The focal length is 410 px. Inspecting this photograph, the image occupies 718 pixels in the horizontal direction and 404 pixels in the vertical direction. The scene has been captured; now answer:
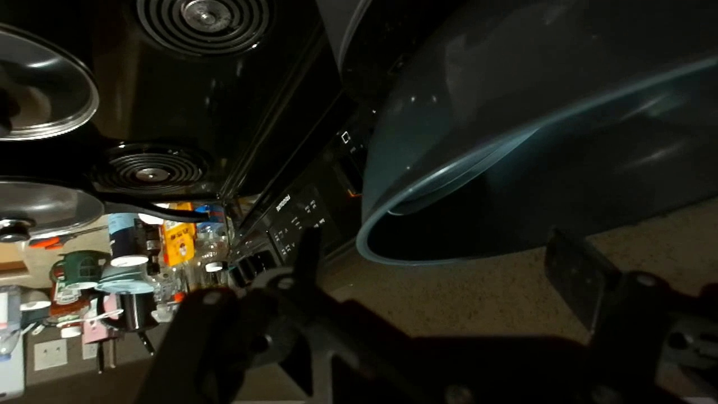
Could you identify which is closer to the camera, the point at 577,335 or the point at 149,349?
the point at 577,335

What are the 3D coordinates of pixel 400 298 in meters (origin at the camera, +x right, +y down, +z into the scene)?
(0.066, 0.162, 0.693)

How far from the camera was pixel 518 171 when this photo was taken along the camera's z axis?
1.252ft

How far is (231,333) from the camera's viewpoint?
0.333 feet

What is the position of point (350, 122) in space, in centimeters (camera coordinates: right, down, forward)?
(-1.4, -10.4, 52.6)

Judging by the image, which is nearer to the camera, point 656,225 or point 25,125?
point 656,225

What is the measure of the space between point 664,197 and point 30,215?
2.981 feet

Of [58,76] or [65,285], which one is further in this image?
[65,285]

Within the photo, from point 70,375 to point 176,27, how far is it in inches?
75.05

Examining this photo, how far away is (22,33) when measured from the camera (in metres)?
0.355

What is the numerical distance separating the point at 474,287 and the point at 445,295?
0.060m

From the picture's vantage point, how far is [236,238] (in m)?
1.000

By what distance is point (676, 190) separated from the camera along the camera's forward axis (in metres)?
0.328

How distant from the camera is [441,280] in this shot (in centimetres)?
61.5

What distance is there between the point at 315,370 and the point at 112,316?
1748 mm

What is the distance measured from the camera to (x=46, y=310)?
63.52 inches

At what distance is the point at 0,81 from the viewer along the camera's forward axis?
1.278 feet
